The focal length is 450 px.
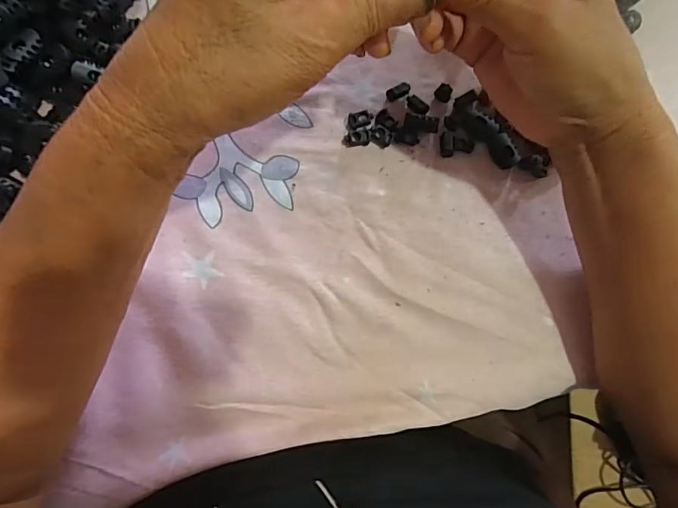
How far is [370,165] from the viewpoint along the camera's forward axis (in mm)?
292

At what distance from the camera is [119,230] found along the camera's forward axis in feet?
0.614

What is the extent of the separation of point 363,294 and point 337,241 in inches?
1.46

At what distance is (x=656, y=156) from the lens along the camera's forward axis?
21.0 cm

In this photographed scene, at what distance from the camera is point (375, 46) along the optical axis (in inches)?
8.09

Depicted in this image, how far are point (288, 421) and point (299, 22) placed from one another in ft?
0.734

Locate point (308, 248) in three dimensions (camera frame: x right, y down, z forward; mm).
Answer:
(-19, -4, 290)

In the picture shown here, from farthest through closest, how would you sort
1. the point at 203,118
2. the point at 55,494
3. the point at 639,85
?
1. the point at 55,494
2. the point at 639,85
3. the point at 203,118

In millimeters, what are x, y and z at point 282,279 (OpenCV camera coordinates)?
(-35, 16, 289)

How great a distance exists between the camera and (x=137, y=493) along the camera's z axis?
0.279 metres

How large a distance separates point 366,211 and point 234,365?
127 millimetres

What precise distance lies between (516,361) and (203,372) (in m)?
0.196

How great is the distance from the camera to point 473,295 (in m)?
0.289

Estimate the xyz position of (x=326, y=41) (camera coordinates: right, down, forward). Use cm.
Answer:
(-0.5, -7.9, 16.6)

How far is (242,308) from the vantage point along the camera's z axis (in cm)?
28.9

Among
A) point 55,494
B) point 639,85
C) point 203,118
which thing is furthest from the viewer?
point 55,494

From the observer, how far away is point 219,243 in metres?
0.290

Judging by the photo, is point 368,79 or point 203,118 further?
point 368,79

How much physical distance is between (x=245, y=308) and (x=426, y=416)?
13.1cm

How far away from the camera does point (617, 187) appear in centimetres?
22.3

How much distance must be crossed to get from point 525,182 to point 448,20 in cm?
11.5

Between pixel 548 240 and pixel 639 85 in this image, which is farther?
pixel 548 240
